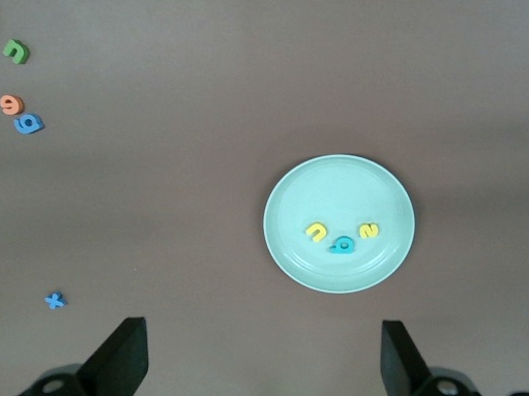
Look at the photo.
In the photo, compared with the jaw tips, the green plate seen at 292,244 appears higher.
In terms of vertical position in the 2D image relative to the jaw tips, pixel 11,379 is further down.
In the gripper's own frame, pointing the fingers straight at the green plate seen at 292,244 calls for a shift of 1.2 cm to the right and 7.2 cm down.
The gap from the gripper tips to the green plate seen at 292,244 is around 39.9 cm.
